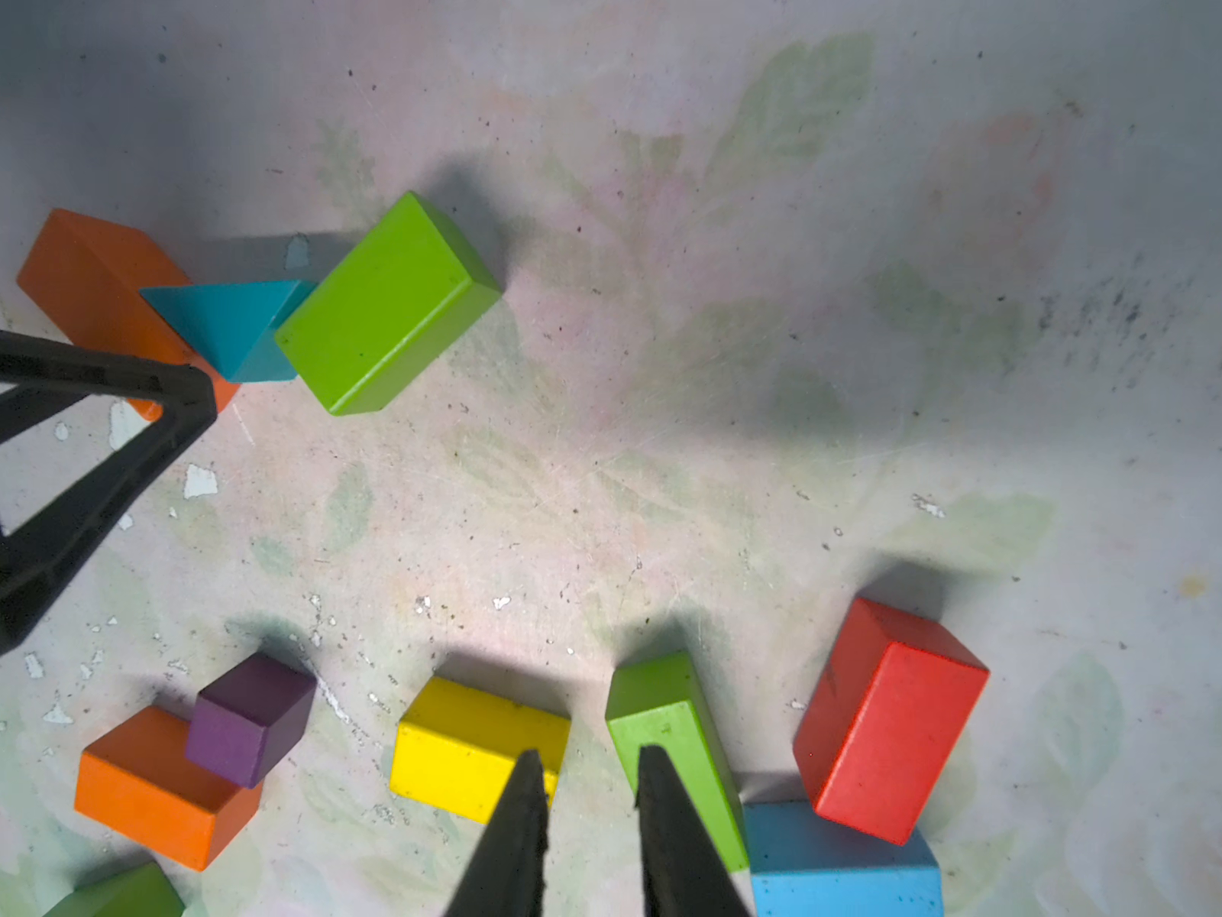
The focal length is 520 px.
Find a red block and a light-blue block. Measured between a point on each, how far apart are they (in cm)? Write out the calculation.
Red block: at (902, 682), depth ≈ 15.0 cm
Light-blue block: at (820, 867), depth ≈ 16.8 cm
Difference across the image ≈ 6.5 cm
Depth difference = 16.8 - 15.0 = 1.8 cm
Straight-line distance = √(difference across the image² + depth difference²) = √(6.5² + 1.8²) = 6.7 cm
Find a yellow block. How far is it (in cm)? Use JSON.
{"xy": [463, 733], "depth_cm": 18.1}
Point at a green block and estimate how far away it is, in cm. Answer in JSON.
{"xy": [413, 288], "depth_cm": 14.8}
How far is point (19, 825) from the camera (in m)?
0.26
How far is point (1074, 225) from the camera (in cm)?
14.8
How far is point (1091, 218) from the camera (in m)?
0.15
